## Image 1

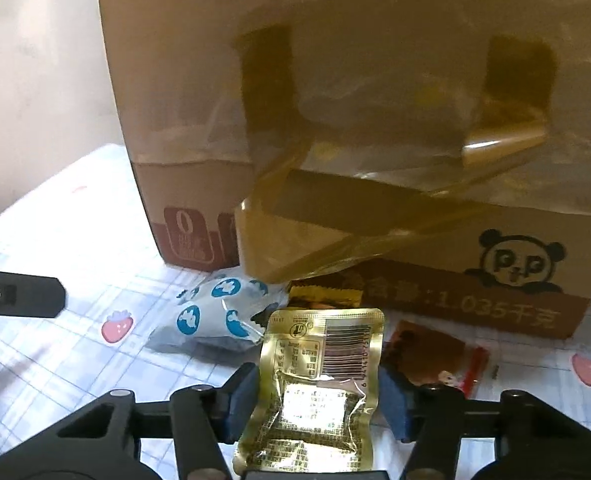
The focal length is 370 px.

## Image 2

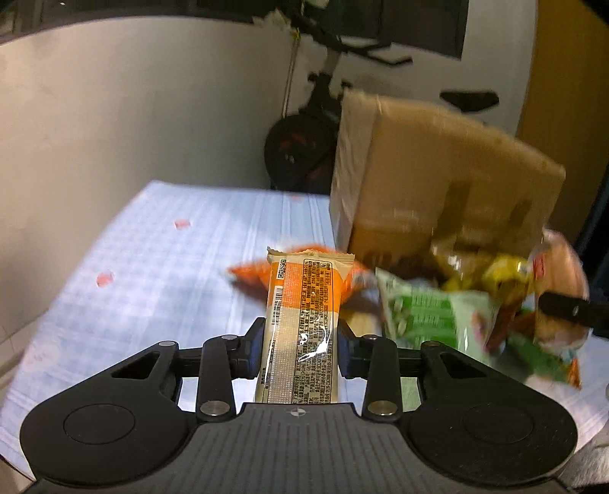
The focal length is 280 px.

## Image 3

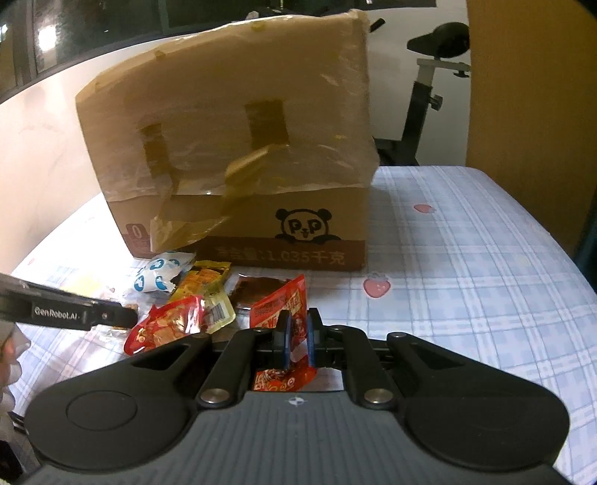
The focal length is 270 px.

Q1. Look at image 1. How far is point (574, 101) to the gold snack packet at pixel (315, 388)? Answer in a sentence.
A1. From point (574, 101) to the gold snack packet at pixel (315, 388) it is 171 mm.

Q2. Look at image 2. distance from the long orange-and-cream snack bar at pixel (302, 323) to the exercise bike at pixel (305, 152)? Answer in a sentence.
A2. The direct distance between the long orange-and-cream snack bar at pixel (302, 323) and the exercise bike at pixel (305, 152) works out to 1262 mm.

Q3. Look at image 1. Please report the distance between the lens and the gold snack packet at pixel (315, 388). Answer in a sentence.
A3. The z-distance from the camera to the gold snack packet at pixel (315, 388) is 124 mm.

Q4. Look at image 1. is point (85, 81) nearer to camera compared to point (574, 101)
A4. No

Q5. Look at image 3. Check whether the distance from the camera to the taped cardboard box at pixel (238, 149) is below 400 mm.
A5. Yes

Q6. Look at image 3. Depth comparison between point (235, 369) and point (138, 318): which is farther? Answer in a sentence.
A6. Of the two, point (235, 369) and point (138, 318), the farther is point (138, 318).

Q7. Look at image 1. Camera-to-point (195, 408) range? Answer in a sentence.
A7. The distance between the lens and point (195, 408) is 80 mm.

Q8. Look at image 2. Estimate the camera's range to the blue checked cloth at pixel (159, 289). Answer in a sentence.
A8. From the lens, the blue checked cloth at pixel (159, 289) is about 311 mm away.

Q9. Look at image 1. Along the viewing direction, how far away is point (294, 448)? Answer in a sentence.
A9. As far as I can tell, point (294, 448) is 110 mm from the camera.

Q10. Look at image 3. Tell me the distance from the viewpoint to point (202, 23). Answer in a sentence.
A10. The depth of point (202, 23) is 1024 mm.

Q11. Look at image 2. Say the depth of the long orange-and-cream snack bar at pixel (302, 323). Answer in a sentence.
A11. The distance between the lens and the long orange-and-cream snack bar at pixel (302, 323) is 122 mm.

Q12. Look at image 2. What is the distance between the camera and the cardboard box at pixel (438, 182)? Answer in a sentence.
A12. As far as I can tell, the cardboard box at pixel (438, 182) is 249 mm from the camera.

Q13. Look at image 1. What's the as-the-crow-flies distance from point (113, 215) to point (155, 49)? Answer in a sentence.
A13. The Euclidean distance from point (113, 215) to point (155, 49) measures 191 mm.

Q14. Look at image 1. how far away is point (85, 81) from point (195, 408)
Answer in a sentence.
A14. A string stretched from point (195, 408) to point (85, 81) would measure 1165 mm.

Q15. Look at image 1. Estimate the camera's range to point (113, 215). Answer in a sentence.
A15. The distance from the camera to point (113, 215) comes out to 324 mm.

